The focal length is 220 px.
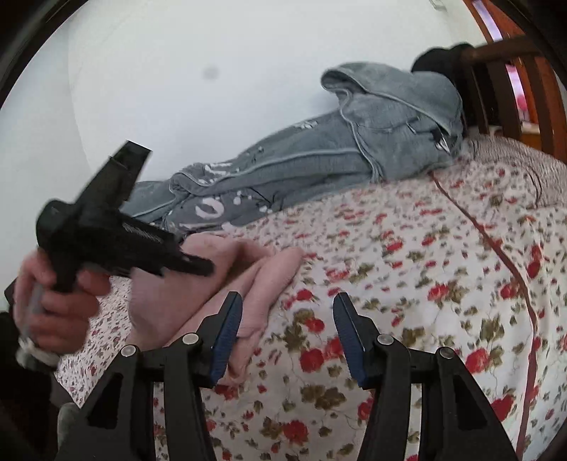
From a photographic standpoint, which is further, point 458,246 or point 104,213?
point 458,246

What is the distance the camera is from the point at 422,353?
66mm

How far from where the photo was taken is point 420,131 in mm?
371

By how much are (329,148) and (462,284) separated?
0.444 m

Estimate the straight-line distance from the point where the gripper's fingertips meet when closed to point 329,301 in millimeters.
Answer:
88

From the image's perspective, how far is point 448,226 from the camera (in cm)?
22.2

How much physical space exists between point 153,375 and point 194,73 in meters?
1.103

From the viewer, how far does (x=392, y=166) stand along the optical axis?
17.34 inches

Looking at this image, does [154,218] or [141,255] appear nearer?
[141,255]

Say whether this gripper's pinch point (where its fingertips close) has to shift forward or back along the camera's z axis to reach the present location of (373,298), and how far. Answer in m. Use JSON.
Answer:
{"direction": "forward", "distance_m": 0.052}

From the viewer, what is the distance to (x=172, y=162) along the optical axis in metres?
0.912

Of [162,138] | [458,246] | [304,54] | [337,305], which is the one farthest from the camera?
[162,138]

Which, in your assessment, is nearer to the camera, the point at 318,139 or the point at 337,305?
the point at 337,305

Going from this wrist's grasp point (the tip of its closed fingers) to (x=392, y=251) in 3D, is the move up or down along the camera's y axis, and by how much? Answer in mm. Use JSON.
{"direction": "up", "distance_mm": 24}

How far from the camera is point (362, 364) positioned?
6.6cm

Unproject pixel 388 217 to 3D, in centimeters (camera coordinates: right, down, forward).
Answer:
(16.3, -3.8, 32.3)

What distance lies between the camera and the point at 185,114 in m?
0.801

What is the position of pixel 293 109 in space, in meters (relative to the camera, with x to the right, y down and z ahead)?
(0.023, -0.526, 0.757)

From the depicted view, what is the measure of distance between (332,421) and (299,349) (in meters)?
0.068

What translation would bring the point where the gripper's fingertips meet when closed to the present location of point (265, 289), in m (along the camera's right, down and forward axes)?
(-0.024, 0.013, 0.088)

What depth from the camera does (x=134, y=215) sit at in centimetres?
66.5

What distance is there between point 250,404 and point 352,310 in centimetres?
12.6

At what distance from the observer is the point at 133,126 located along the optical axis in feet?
2.754

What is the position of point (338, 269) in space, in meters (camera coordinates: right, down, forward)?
(0.059, 0.033, 0.248)

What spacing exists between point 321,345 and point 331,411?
0.056 m

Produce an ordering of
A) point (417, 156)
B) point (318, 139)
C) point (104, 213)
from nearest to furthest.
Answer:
point (104, 213), point (417, 156), point (318, 139)

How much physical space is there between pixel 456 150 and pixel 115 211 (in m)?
0.717
